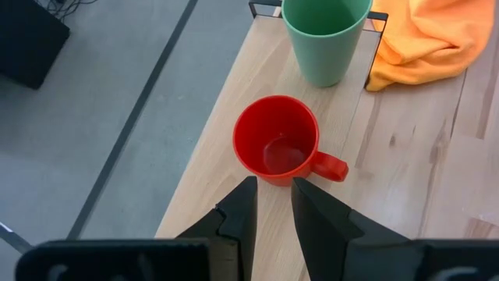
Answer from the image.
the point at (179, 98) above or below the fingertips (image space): above
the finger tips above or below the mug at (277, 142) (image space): below
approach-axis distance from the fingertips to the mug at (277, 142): 220 mm
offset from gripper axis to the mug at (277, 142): 23 mm right / 58 mm down
